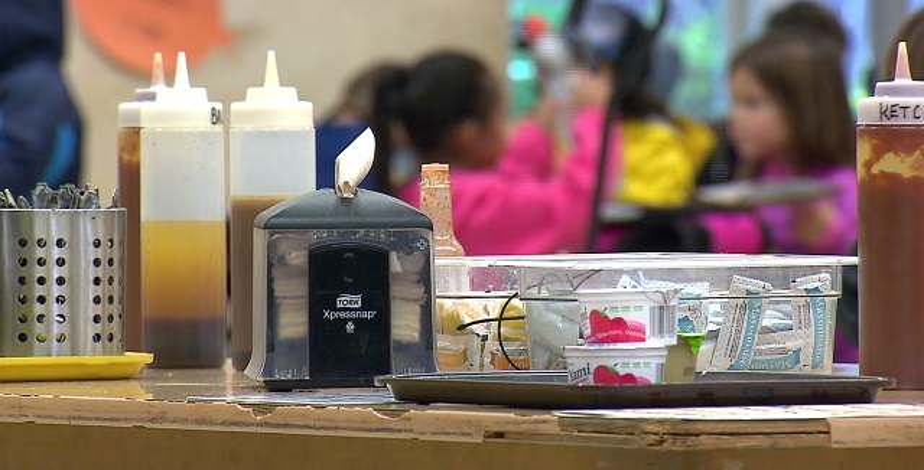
In actual size, the bigger of the clear plastic bin located at [706, 306] and the condiment packet located at [813, 313] is the clear plastic bin.
The breadth of the napkin dispenser is about 0.14 metres.
The real-world width of the white squeeze bottle cap located at [272, 104] is close to 0.07 metres.
Looking at the napkin dispenser and the yogurt cup located at [615, 364], the one that is larger in reality is the napkin dispenser.
The real width of the condiment packet located at [813, 313] is roughly 0.03 metres.
The scene depth at the yogurt cup located at [615, 364] is 1.99 metres.
The estimate for the length of the black tray located at [635, 397] is 0.36 metres.
